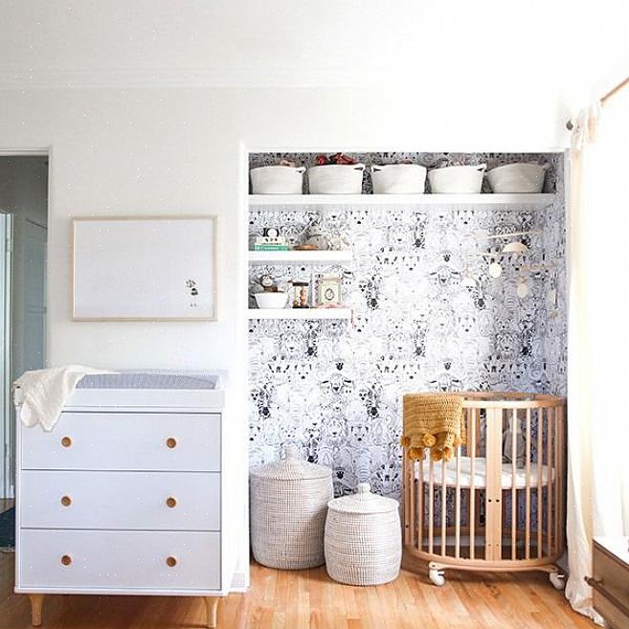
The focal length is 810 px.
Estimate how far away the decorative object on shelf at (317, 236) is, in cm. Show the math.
Edges: (318, 218), (318, 250)
Actual span ≈ 17.5 cm
Span in the image = 250 − 218 = 32 px
Depth = focal length × actual span ÷ span in the image = 810 × 17.5 ÷ 32 = 443.0 cm
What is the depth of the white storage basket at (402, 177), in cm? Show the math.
Edges: (371, 179), (426, 179)
Actual span ≈ 29.0 cm
Span in the image = 426 − 371 = 55 px
Depth = focal length × actual span ÷ span in the image = 810 × 29.0 ÷ 55 = 427.1 cm
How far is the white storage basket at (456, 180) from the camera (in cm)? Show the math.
Edges: (427, 178), (484, 175)
Actual span ≈ 29.9 cm
Span in the image = √((484 − 427)² + (178 − 175)²) = 57 px
Depth = focal length × actual span ÷ span in the image = 810 × 29.9 ÷ 57 = 424.9 cm
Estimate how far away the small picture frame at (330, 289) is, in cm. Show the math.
Edges: (329, 276), (329, 307)
Actual span ≈ 17.0 cm
Span in the image = 307 − 276 = 31 px
Depth = focal length × actual span ÷ span in the image = 810 × 17.0 ÷ 31 = 444.2 cm
